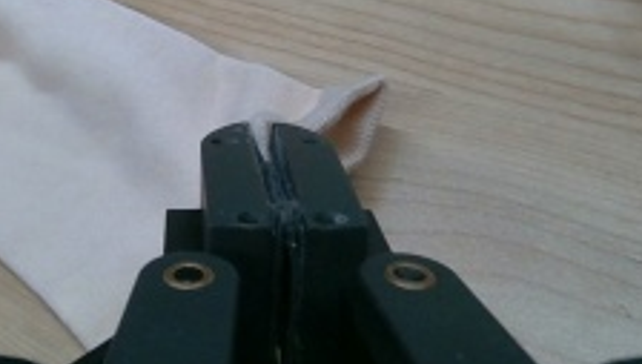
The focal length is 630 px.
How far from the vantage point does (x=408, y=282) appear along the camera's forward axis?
0.074 metres

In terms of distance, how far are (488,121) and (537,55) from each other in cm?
2.1

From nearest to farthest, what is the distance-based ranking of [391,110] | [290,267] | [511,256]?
1. [290,267]
2. [511,256]
3. [391,110]

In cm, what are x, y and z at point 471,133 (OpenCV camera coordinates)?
(3.4, -1.1, 15.0)

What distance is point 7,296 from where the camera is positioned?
0.503ft

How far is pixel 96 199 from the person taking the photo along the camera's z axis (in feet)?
0.517

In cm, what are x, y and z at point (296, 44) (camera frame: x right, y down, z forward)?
(-0.7, -3.8, 17.3)

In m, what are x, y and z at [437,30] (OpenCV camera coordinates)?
(0.029, -0.039, 0.165)

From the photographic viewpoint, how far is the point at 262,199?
8.4 centimetres

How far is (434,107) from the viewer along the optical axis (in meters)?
0.155

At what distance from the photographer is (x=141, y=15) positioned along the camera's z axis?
6.89 inches

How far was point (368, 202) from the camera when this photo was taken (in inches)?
5.77

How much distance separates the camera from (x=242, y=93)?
0.519ft

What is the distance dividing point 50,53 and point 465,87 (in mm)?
113

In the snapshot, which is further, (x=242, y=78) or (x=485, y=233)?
(x=242, y=78)

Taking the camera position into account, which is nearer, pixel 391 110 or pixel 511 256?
pixel 511 256

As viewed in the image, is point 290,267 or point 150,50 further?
point 150,50

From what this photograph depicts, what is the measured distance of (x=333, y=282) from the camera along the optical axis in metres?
0.079

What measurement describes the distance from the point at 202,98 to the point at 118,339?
0.355 ft

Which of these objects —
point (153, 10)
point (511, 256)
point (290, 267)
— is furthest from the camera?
point (153, 10)

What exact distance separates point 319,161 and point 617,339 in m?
0.068

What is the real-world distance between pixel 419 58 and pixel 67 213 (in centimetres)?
10.0

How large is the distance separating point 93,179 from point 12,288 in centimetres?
3.5
